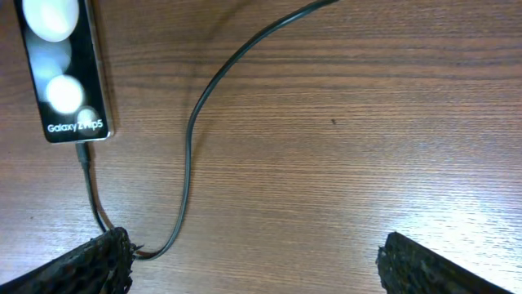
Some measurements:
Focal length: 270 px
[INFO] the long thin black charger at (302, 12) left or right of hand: Right
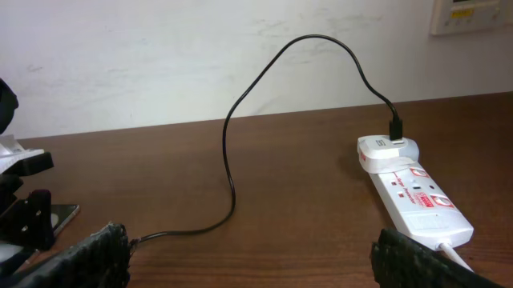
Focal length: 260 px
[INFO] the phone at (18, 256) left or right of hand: Left
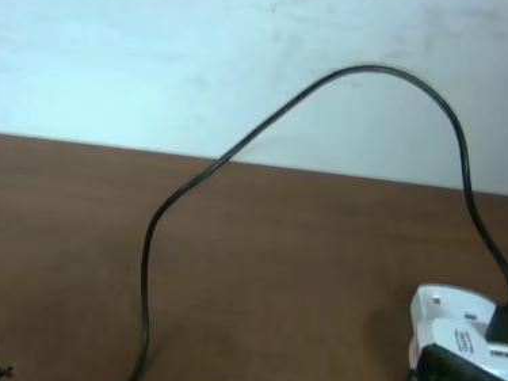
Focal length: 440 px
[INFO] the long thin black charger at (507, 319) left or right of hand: Right
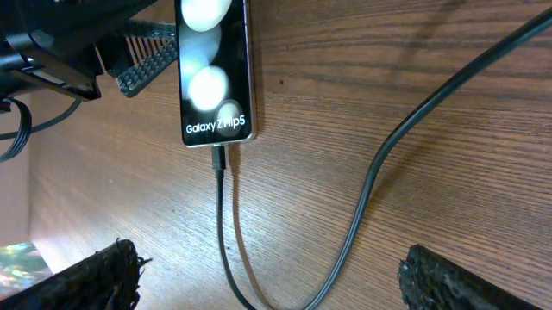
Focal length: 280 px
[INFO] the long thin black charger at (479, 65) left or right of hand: Right
